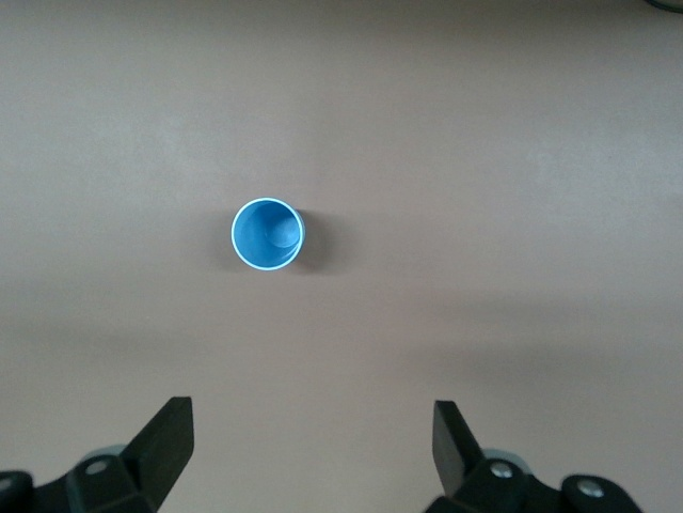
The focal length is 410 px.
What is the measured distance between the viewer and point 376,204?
54.6 cm

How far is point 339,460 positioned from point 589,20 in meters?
0.669

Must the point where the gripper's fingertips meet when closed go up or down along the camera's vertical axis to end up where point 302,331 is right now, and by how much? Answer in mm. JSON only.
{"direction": "down", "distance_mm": 41}

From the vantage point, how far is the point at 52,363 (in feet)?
1.908

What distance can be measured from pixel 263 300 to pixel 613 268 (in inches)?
18.62

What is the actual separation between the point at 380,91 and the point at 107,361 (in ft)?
1.730

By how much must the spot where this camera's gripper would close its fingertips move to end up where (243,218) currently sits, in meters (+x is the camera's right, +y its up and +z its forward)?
(-0.105, 0.105, 0.311)

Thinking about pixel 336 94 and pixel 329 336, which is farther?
pixel 329 336

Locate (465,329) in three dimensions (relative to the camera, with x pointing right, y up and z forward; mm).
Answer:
(166, -97, 562)

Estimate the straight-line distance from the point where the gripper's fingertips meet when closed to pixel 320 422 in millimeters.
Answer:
454

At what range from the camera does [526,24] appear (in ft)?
1.691

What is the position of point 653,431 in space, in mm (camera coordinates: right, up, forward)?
(432, -242, 572)

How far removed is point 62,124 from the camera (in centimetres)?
54.3

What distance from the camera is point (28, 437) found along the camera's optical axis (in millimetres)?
595

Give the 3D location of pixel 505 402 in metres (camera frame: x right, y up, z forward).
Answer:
(0.224, -0.201, 0.572)

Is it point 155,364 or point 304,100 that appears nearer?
point 304,100

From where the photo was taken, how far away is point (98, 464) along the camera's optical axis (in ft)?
0.348

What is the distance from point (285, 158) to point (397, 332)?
277 mm

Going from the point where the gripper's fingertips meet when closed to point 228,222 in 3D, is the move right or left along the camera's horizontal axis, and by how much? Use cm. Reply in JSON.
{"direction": "left", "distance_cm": 14.4}

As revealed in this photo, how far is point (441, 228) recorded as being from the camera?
1.796ft

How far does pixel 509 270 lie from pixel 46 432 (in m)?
0.696

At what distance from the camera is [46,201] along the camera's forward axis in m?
0.555

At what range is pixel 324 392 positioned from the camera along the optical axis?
0.577 metres

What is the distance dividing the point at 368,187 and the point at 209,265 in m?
0.239
